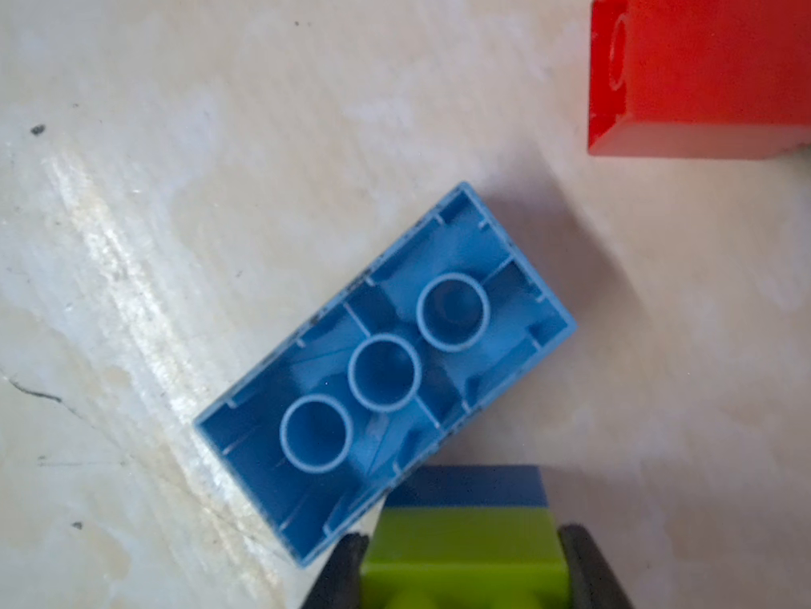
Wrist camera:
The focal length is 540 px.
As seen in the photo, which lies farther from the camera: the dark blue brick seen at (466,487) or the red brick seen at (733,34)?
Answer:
dark blue brick
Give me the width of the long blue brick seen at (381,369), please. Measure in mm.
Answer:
30
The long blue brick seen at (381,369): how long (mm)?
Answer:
63
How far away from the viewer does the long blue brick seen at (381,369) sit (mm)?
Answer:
97
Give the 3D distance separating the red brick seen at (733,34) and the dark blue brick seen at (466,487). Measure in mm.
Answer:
90
